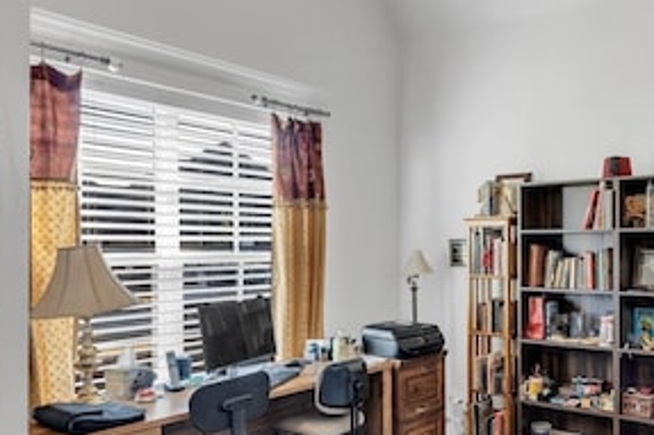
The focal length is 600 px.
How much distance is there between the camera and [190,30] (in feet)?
11.4

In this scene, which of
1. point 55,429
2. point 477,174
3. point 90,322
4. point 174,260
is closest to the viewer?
point 55,429

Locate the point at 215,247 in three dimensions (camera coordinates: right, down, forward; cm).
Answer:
(-61, 19, 368)

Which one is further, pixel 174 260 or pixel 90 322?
pixel 174 260

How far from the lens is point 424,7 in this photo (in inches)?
176

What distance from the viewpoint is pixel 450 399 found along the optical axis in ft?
13.7

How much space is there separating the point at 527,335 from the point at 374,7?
2632mm

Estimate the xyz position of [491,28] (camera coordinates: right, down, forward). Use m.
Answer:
(1.19, -1.33, 4.23)

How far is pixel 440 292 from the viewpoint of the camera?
432 cm

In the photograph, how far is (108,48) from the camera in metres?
3.28

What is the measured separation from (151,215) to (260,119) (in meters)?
0.92

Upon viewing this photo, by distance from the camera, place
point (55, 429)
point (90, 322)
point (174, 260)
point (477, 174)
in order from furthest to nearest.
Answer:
point (477, 174) → point (174, 260) → point (90, 322) → point (55, 429)

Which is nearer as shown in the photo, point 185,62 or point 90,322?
point 90,322

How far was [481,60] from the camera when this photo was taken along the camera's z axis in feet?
14.0

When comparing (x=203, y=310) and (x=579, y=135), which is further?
(x=579, y=135)

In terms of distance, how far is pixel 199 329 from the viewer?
3.28 m

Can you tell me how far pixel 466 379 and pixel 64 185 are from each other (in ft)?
8.98

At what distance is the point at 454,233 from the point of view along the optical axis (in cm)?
427

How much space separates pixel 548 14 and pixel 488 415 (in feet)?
8.90

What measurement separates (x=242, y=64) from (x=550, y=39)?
1984 millimetres

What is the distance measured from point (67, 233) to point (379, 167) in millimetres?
2268

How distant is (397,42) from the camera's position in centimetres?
475

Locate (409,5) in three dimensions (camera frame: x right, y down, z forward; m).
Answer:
(0.65, -1.54, 4.54)
